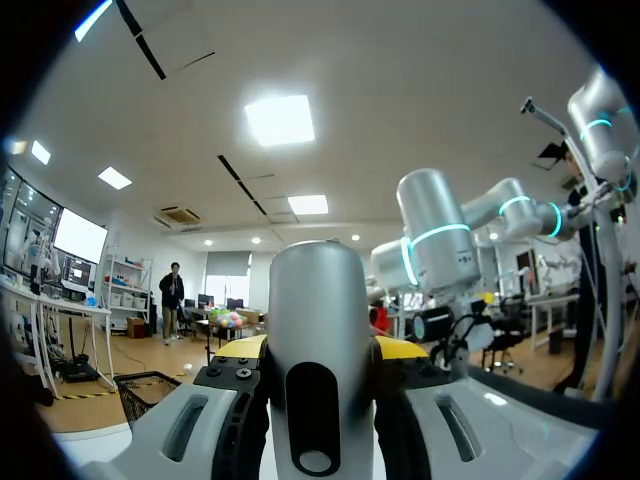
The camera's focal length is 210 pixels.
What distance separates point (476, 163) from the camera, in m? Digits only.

2.215

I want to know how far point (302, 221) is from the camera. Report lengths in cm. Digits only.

414.5

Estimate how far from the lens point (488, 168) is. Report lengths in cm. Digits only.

225.5

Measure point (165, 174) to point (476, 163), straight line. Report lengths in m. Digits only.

4.387

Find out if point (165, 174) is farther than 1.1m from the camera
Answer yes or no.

yes

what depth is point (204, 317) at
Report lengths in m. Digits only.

4.269

